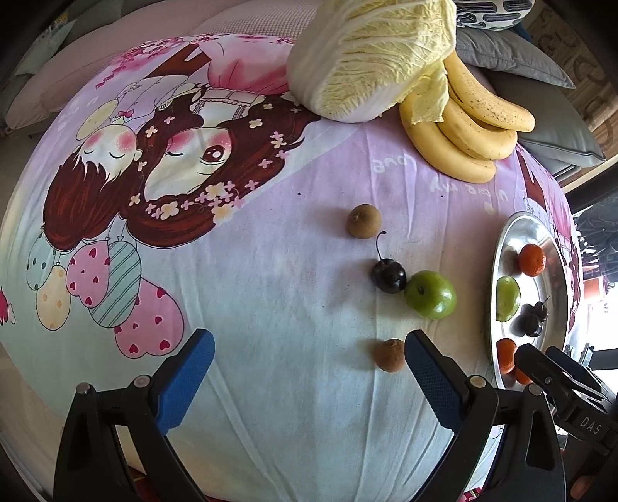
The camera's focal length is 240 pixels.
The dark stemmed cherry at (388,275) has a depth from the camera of six inches.
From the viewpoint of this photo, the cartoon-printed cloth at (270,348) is six inches away.
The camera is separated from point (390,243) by seven inches.
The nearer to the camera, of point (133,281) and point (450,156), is point (133,281).
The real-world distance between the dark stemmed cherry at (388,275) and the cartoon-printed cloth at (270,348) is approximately four inches.
